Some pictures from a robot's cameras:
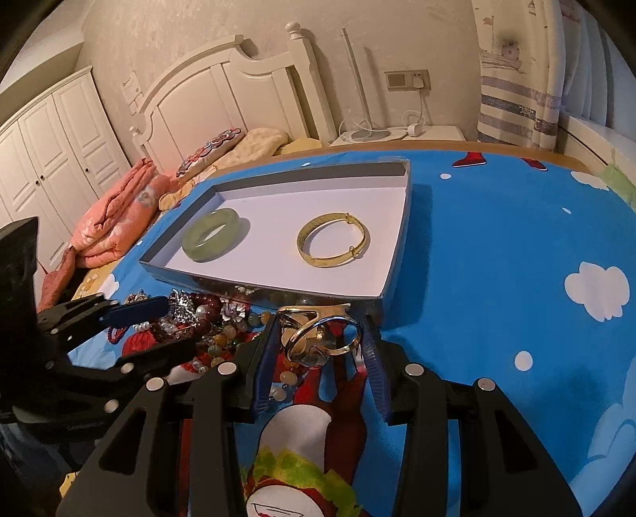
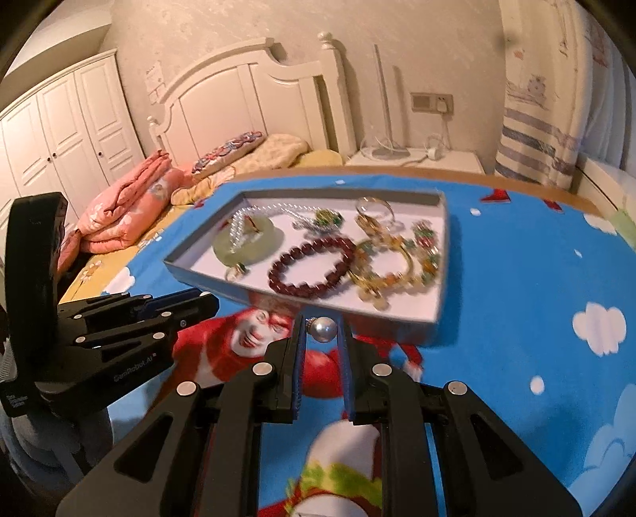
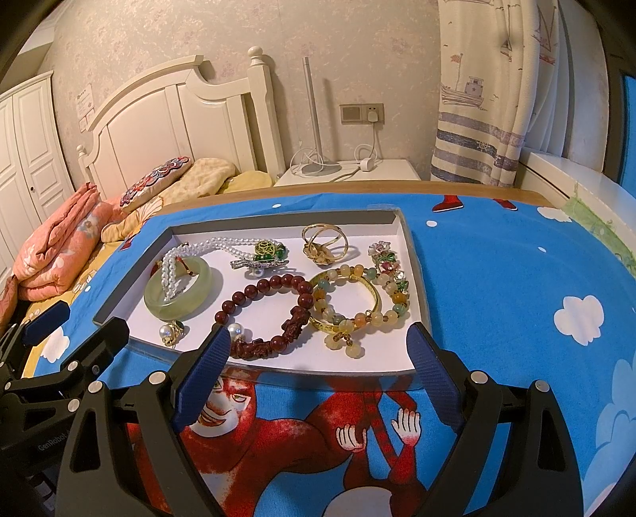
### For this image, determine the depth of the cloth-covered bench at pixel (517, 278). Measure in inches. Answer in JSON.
{"estimate_in": 7.1}

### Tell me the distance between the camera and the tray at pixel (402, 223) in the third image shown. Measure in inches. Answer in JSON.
{"estimate_in": 8.8}

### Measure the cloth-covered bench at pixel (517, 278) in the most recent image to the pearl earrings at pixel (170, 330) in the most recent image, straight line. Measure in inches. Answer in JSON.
{"estimate_in": 12.7}

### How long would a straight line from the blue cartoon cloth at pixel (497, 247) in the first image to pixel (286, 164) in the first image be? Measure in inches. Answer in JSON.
{"estimate_in": 12.9}

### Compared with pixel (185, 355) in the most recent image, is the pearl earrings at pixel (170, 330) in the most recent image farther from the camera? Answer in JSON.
{"estimate": true}

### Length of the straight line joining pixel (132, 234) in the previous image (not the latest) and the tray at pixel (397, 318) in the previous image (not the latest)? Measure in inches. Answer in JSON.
{"estimate_in": 44.1}

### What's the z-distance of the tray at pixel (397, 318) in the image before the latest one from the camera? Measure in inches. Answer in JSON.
{"estimate_in": 5.6}

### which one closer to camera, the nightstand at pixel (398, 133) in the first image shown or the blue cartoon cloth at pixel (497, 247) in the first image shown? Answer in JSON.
{"estimate": "blue cartoon cloth"}

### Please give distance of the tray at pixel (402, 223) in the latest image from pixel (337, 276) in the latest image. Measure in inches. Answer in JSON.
{"estimate_in": 3.3}

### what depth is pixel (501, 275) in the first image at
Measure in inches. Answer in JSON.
{"estimate_in": 5.5}

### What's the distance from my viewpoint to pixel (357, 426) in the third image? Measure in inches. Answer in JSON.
{"estimate_in": 4.7}

